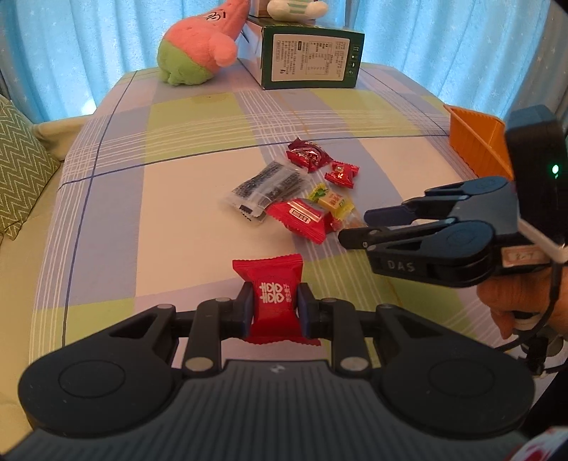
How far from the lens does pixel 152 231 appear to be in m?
0.240

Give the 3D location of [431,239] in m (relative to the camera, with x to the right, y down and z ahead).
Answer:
(0.094, 0.009, 0.142)

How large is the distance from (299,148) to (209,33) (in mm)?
312

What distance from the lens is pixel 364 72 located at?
1.926 ft

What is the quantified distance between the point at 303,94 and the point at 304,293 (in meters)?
0.418

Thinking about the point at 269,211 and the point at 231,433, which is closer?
the point at 231,433

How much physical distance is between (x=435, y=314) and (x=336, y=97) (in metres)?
0.404

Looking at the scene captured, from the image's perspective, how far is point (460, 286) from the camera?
0.119 metres

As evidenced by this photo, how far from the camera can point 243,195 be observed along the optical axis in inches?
9.87

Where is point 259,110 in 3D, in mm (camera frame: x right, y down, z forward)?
(-28, -178, 389)

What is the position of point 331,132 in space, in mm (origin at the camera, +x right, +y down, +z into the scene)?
(79, -135, 367)

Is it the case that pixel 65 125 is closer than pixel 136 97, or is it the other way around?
pixel 136 97

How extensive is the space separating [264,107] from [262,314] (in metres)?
0.349

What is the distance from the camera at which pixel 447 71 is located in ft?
2.219

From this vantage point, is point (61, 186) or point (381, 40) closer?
point (61, 186)

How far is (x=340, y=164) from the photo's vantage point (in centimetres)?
30.6

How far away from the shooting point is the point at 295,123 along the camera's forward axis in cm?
37.0

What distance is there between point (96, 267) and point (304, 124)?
327 mm

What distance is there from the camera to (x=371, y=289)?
0.218 metres

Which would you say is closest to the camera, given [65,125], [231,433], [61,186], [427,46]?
[231,433]

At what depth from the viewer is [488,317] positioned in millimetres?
198

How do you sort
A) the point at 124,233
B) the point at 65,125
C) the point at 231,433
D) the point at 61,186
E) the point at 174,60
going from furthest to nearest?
the point at 65,125 → the point at 174,60 → the point at 61,186 → the point at 124,233 → the point at 231,433

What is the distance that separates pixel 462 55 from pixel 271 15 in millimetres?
772
